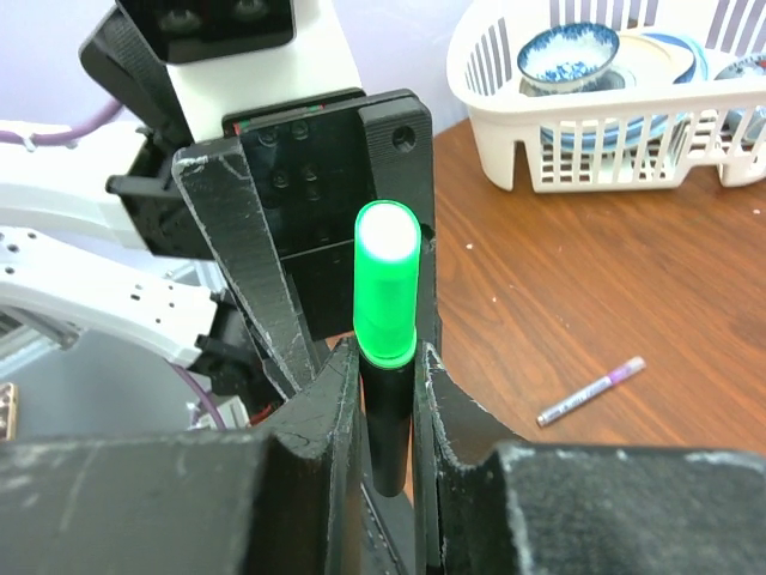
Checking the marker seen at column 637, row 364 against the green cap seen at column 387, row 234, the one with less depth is the green cap.
